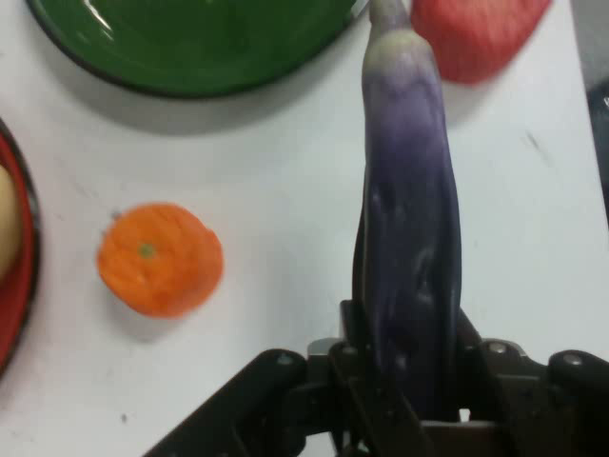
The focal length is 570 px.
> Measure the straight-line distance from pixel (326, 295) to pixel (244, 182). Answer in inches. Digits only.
3.2
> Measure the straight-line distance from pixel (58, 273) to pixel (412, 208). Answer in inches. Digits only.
10.0
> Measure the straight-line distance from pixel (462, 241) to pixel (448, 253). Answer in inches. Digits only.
7.3
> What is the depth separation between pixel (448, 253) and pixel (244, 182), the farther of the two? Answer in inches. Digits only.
7.3
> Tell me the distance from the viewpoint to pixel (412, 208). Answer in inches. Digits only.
5.8
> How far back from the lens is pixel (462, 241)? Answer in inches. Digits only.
12.9
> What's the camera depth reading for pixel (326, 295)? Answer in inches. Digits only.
12.8
